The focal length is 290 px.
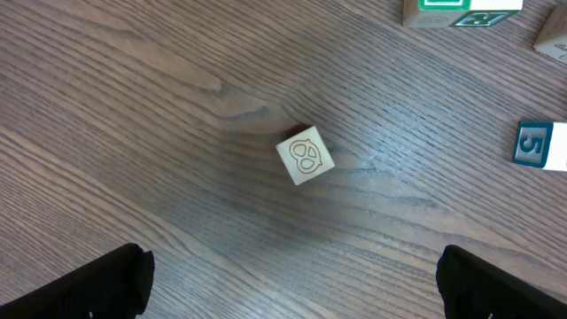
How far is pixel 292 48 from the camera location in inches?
8.40

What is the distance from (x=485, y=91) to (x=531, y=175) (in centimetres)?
7.0

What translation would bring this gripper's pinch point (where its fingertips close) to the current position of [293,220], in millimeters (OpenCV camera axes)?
(8, 13, 132)

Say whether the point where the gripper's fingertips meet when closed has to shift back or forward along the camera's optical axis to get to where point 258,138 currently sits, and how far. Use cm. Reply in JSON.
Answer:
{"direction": "forward", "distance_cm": 12.7}

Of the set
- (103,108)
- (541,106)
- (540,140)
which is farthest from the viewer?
(103,108)

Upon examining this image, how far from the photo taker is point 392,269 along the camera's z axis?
8.83 inches

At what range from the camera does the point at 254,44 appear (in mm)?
215

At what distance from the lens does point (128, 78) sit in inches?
8.91

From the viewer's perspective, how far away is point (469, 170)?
0.211 m

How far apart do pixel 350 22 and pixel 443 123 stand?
100 millimetres

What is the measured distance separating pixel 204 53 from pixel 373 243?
196mm

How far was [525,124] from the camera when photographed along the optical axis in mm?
196

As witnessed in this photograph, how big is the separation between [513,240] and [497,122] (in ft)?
0.294

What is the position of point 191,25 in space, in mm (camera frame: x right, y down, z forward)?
(-71, -103, 218)

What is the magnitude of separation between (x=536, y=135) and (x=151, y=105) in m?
0.274

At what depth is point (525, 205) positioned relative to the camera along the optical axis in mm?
210

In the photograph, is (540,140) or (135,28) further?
(135,28)

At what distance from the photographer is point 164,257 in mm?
240

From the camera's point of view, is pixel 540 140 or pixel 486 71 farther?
pixel 486 71

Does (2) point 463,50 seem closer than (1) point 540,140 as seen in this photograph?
No

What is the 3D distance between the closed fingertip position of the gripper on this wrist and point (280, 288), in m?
0.156

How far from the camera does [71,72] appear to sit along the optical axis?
0.230 meters

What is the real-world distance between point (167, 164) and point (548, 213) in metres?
0.291

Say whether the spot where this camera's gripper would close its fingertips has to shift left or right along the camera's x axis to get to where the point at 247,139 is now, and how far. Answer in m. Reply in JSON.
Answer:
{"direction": "left", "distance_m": 0.028}

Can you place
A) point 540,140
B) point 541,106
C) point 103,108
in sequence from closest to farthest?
point 540,140
point 541,106
point 103,108

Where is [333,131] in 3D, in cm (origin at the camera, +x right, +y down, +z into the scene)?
(3.7, -2.2, 21.7)

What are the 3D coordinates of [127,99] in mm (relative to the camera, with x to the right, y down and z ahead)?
(-126, -48, 228)
